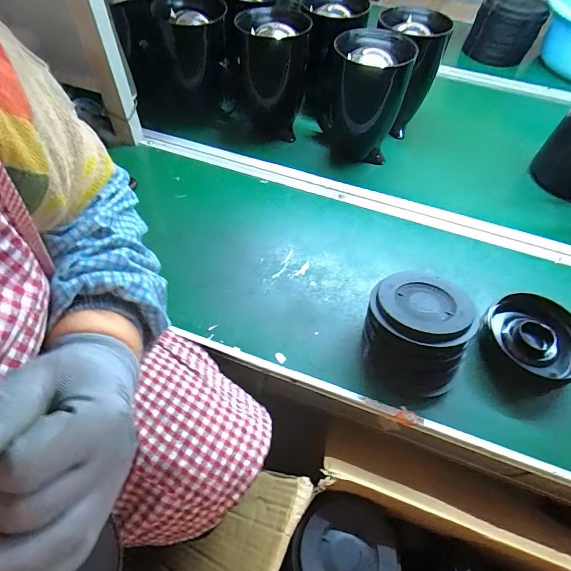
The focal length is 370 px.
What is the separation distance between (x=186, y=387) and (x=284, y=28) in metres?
0.597

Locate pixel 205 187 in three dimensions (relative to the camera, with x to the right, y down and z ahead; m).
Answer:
(-0.140, -0.172, 0.655)

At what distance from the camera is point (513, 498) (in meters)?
0.583

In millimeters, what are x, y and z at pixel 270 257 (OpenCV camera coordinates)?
(-22, -42, 568)

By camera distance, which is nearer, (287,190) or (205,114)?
(287,190)

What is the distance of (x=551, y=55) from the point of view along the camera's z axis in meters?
1.013

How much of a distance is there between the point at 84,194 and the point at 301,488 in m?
0.373

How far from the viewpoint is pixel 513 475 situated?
53.5cm

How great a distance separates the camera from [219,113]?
2.593 feet

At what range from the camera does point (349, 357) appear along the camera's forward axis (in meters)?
0.488

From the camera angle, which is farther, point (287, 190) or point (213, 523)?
point (287, 190)

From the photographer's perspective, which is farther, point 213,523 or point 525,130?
point 525,130

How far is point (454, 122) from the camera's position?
0.875 metres

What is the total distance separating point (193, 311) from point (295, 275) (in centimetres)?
15.4

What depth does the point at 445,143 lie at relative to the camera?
848 mm

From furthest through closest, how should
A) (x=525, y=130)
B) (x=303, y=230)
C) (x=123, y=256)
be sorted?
(x=525, y=130) → (x=303, y=230) → (x=123, y=256)

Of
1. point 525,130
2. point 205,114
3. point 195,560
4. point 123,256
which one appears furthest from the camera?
point 525,130

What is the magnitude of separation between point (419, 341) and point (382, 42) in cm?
52.8

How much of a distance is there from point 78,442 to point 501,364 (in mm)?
508

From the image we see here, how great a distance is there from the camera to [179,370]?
378 millimetres

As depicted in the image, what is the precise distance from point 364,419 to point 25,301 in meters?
0.507

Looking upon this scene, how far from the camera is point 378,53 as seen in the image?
1.975 feet

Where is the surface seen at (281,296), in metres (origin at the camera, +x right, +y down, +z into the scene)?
(-0.006, 0.015, 0.536)
